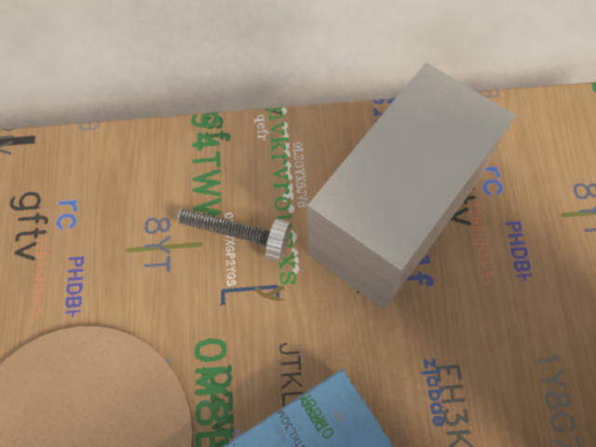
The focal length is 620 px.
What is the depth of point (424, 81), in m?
0.26
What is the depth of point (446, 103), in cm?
25.1
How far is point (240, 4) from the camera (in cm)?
32.4
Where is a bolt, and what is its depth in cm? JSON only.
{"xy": [242, 231], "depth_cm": 28.5}
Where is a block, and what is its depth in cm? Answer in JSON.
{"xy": [404, 182], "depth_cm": 23.8}
